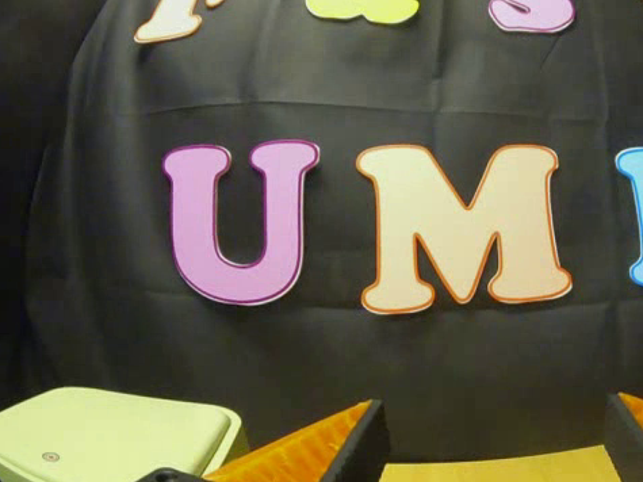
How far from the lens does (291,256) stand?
689 mm

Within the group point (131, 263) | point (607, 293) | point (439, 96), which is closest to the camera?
point (607, 293)

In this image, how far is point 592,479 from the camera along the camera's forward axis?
1.585 feet

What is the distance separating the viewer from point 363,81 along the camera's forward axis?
69.5 centimetres

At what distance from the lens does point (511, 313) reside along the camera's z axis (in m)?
0.621

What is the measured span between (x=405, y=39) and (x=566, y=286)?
566mm

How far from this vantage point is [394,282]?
65.7 cm

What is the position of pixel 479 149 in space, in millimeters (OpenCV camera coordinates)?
(253, -170, 653)

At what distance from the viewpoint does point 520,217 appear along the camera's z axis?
0.629m

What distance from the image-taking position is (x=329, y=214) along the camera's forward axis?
2.240ft

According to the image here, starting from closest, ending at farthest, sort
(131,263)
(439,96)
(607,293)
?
1. (607,293)
2. (439,96)
3. (131,263)

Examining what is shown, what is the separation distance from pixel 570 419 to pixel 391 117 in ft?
2.162

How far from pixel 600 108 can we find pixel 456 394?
0.621 metres

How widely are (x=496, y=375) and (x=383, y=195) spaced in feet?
1.223

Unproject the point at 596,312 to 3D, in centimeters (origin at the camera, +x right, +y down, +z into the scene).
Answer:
(43.3, 14.3, 58.9)

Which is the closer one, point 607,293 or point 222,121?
point 607,293

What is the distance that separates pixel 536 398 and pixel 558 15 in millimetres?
818

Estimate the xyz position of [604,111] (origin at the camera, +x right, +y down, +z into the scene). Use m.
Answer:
(0.484, -0.265, 0.610)

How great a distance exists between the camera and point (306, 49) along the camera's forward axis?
0.714 meters

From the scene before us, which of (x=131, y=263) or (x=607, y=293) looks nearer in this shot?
(x=607, y=293)

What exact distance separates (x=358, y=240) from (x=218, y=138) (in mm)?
314

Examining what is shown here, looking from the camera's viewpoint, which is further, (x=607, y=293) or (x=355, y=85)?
(x=355, y=85)

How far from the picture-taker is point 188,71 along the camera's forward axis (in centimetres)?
74.7
